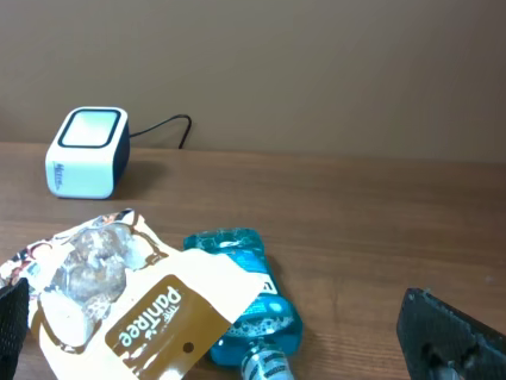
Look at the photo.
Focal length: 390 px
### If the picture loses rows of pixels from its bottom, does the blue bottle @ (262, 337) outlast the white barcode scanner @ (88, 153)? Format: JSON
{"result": "no"}

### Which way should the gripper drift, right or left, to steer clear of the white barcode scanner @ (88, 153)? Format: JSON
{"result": "right"}

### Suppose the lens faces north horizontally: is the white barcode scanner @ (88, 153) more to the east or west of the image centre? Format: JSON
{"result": "west"}

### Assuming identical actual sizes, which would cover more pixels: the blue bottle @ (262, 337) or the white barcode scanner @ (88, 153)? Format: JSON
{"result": "the blue bottle"}

